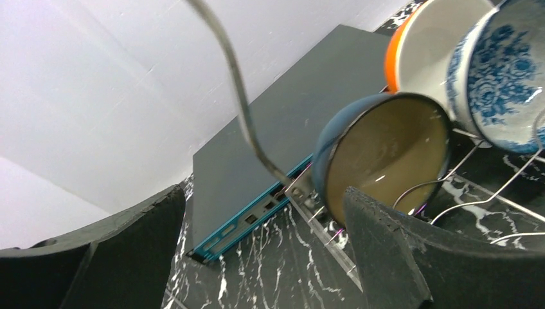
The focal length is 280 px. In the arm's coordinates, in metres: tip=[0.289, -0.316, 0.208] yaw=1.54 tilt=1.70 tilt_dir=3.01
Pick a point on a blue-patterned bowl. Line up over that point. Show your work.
Blue-patterned bowl: pixel (502, 71)
Spot straight below the gripper: (374, 290)
Offset right in the image ≈ 0.173 m
Offset up in the image ≈ 0.129 m
Image right, in the arm's axes = (cos(yaw), sin(yaw)) = (cos(1.54), sin(1.54)) = (0.031, 1.000)
Image up, in the arm's axes = (-sin(yaw), cos(yaw)) = (-1.000, 0.031)
Move = offset right × image right + offset up × image up = 0.173 × (0.031, 1.000) + 0.129 × (-1.000, 0.031) = (-0.124, 0.177) m
New position = tip + move = (0.289, -0.316) + (-0.124, 0.177) = (0.165, -0.139) m
Distance to move = √((-0.124)² + 0.177²) = 0.216 m
Already lined up (within 0.02 m)? 0.216 ≥ 0.02, so no
